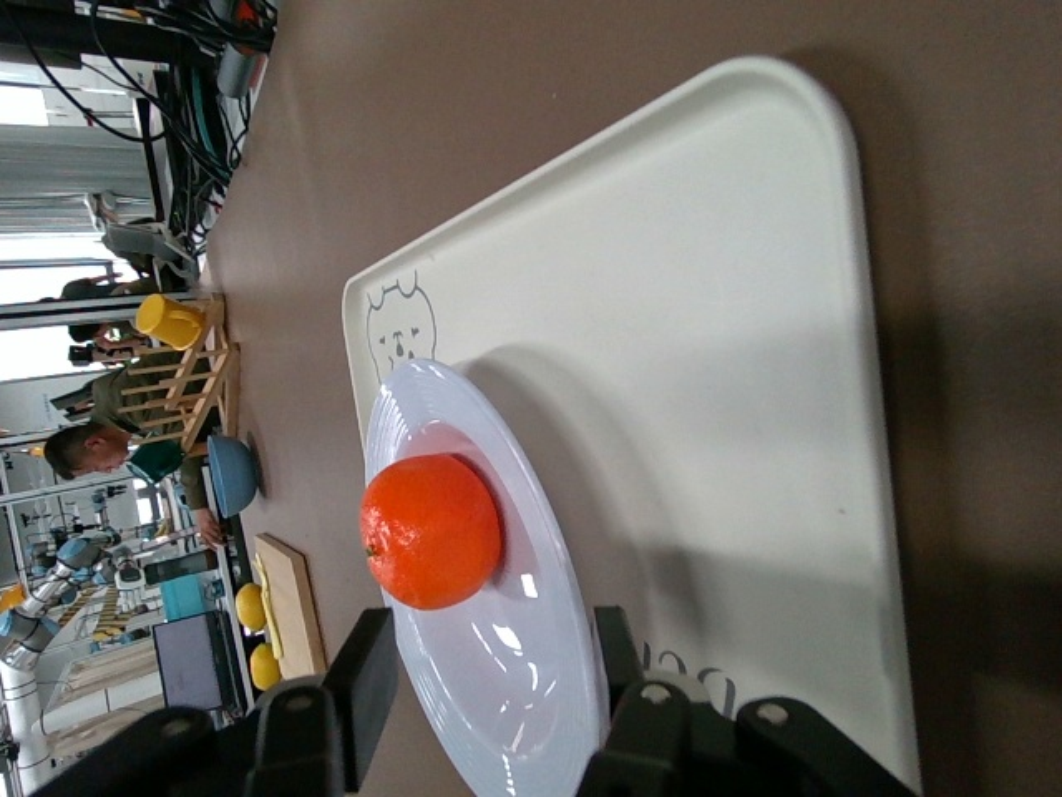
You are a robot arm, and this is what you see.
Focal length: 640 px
Input: Does the orange @ (428, 513) measure more than 3 centimeters in width?
Output: Yes
Input: In image coordinates, is the wooden cutting board @ (286, 565) located right or left of the plate @ (503, 664)?
Output: Left
Input: is the wooden cutting board @ (286, 565) farther from the camera than the orange @ (428, 513) or closer? one word please
Output: Farther
